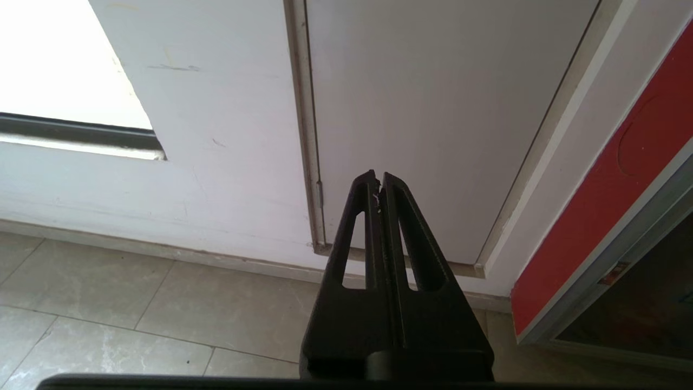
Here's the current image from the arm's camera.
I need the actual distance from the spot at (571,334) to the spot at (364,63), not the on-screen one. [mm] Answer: 884 millimeters.
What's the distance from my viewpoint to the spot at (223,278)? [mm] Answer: 1333 millimeters.
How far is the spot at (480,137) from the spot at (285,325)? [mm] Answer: 874 millimeters.
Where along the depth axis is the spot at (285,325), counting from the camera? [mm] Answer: 1216 millimeters.
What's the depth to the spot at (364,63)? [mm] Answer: 733 millimeters.
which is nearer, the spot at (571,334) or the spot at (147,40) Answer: The spot at (147,40).
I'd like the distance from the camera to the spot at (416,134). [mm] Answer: 837 millimeters.
